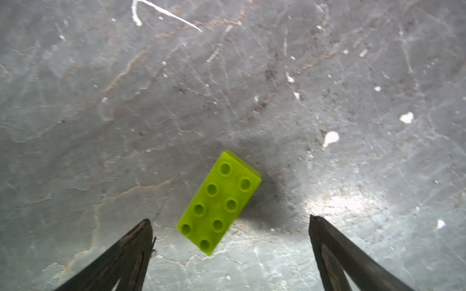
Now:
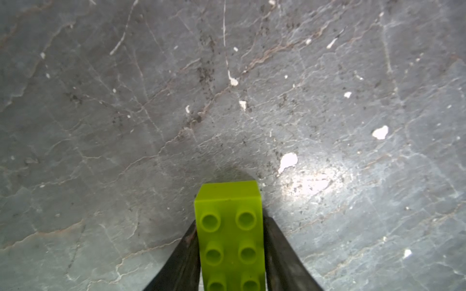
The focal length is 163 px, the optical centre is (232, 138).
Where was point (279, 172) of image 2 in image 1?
[324, 146]
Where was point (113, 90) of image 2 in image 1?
[206, 85]
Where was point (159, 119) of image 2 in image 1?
[235, 104]
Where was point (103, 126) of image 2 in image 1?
[196, 109]
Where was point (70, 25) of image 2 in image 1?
[184, 44]
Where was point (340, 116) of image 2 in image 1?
[372, 104]
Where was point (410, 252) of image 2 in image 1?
[443, 223]
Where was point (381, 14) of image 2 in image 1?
[401, 32]
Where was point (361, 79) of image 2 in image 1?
[388, 77]
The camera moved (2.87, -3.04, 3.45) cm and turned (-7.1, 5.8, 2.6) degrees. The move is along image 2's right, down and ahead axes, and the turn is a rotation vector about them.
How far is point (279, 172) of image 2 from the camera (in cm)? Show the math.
Match in image 1: (324, 146)
Lens distortion: small
With the camera's turn undone = (324, 146) rotated by (7.1, -5.8, -2.6) degrees = (303, 122)
Shift in y = 122 − 172 = -50 px
Pixels from centre = 122 − 138 = -16 px
Depth = (focal length × move down − pixels from centre × move ahead) / shift = (163 × (-3.04) − (-16) × 3.45) / (-50) = (-495.52 − (-55.2)) / (-50) = -440.32 / (-50) = 8.8 cm
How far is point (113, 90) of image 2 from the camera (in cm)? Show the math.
Match in image 1: (206, 85)
Lens distortion: small
With the camera's turn undone = (206, 85) rotated by (7.1, -5.8, -2.6) degrees = (184, 62)
Shift in x = 184 − 113 = 71 px
Pixels from centre = 184 − 232 = -48 px
Depth = (focal length × move right − pixels from centre × move ahead) / shift = (163 × 2.87 − (-48) × 3.45) / 71 = (467.81 − (-165.6)) / 71 = 633.41 / 71 = 8.9 cm
